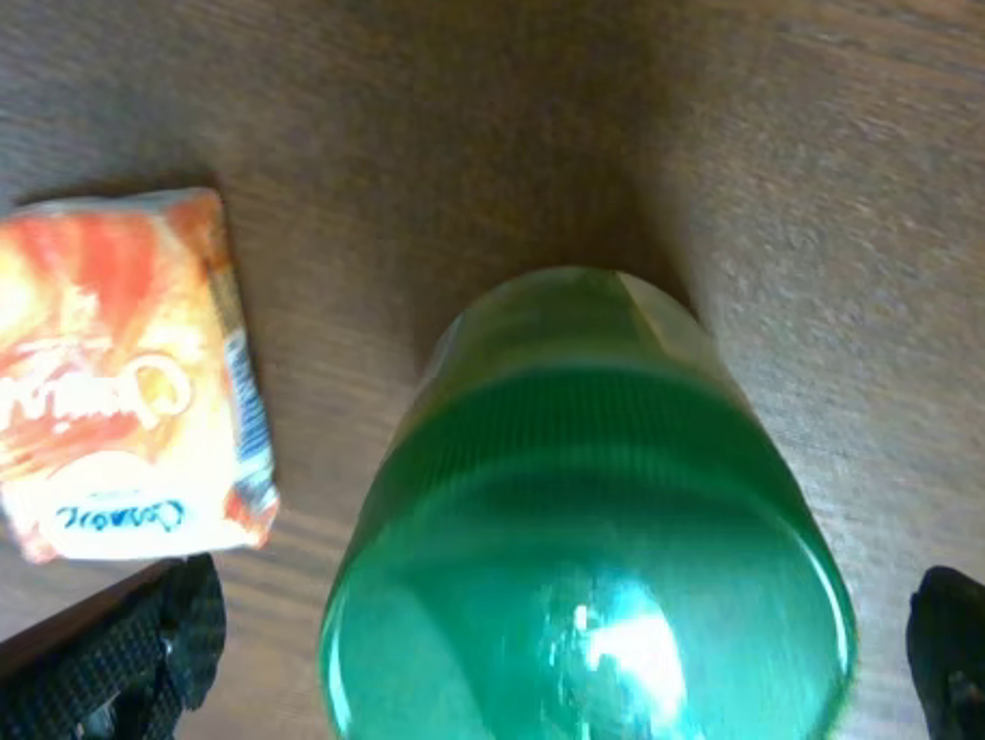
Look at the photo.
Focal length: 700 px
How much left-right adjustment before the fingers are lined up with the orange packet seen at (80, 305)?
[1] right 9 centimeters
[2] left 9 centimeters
[2] left 9 centimeters
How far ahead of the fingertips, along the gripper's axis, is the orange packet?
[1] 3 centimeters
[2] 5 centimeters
[2] 5 centimeters
